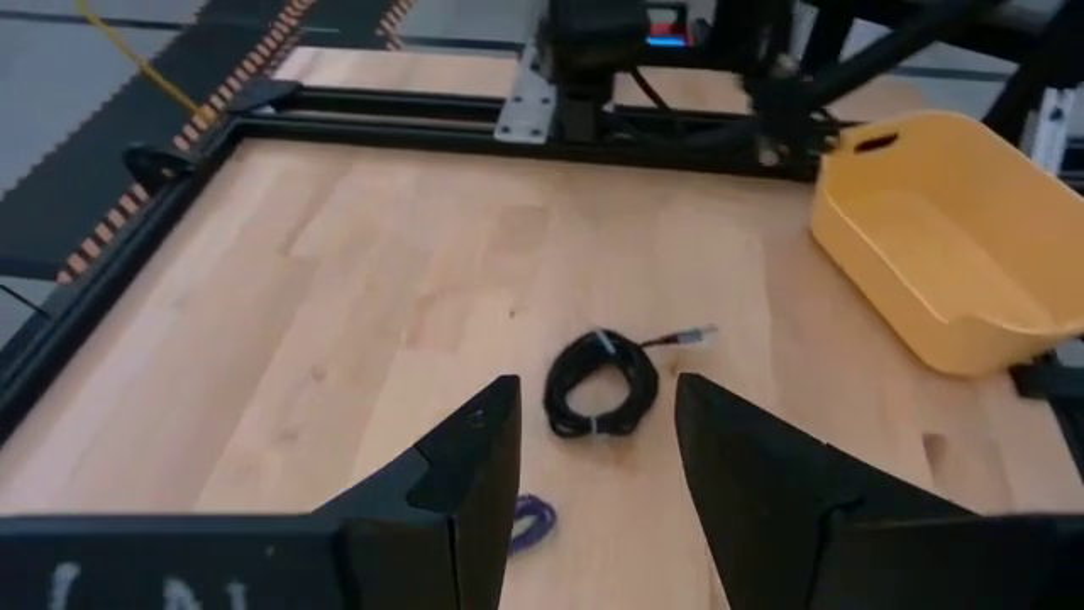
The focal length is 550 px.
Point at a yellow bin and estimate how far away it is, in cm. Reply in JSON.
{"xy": [945, 222], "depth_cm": 46.6}
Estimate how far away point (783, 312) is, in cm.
42.9
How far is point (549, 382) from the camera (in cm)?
38.2
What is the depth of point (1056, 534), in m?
0.034
